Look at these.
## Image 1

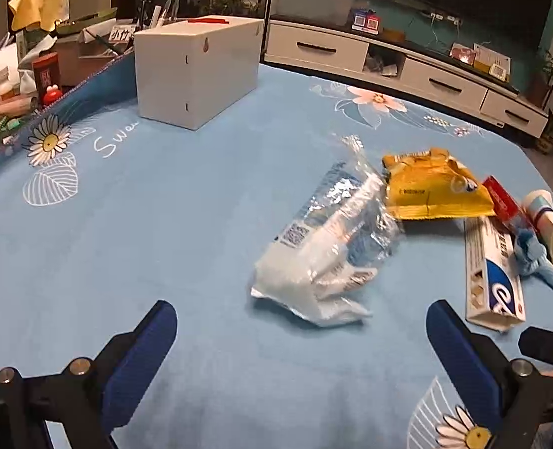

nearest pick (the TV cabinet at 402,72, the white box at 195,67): The white box
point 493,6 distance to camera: 125.3 centimetres
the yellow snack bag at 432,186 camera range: 23.4 centimetres
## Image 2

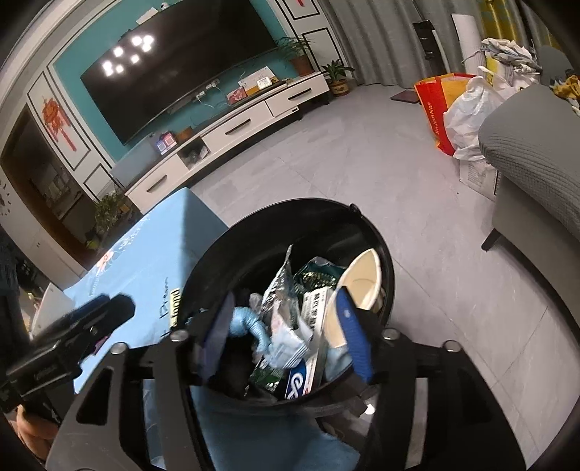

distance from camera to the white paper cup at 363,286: 18.2 centimetres
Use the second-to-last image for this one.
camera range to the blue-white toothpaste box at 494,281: 20.1 centimetres
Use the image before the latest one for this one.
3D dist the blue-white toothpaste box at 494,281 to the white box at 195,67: 36.1 centimetres
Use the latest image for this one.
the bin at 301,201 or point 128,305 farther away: The bin at 301,201
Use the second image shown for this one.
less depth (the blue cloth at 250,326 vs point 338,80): The blue cloth at 250,326
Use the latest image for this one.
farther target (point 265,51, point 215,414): Point 265,51
